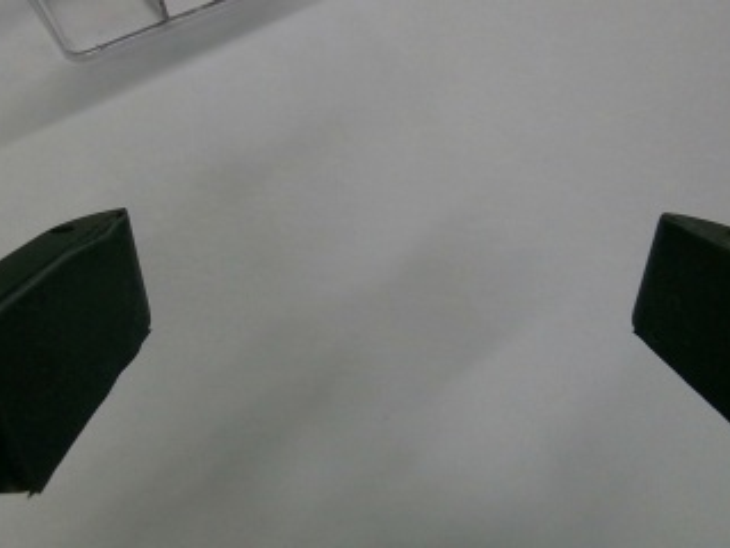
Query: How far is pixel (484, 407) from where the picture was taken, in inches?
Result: 6
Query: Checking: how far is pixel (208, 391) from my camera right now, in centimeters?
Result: 15
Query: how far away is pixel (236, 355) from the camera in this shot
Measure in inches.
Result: 6
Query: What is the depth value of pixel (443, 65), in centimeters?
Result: 22
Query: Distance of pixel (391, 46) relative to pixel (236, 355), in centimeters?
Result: 15
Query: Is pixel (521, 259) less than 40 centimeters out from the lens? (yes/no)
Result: Yes
